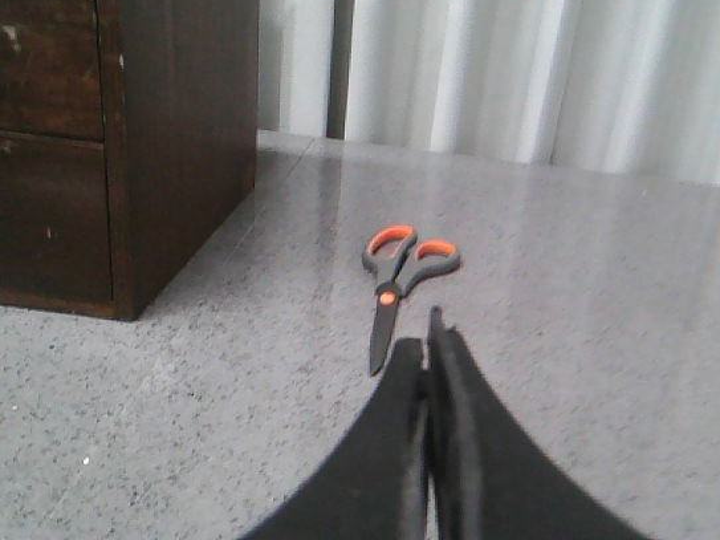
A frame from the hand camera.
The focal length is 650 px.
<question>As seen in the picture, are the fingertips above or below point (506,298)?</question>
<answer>below</answer>
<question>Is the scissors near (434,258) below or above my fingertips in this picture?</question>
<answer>above</answer>
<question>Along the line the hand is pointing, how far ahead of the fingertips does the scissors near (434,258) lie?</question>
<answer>0.387 meters</answer>
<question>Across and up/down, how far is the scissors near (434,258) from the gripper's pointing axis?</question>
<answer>right by 0.005 meters, down by 0.156 meters</answer>
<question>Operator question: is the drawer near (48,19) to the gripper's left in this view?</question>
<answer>yep</answer>
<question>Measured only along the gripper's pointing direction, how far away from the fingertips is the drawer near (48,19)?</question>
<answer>0.253 meters</answer>
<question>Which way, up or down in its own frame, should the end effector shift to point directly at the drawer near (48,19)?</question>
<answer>up</answer>
